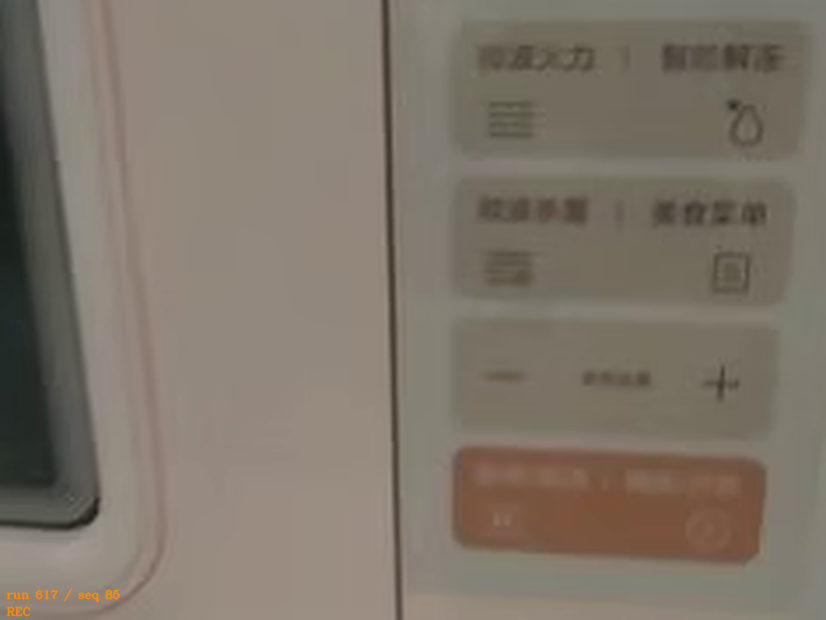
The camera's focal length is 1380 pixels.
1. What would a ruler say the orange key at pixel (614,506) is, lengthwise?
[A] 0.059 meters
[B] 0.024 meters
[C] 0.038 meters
[A]
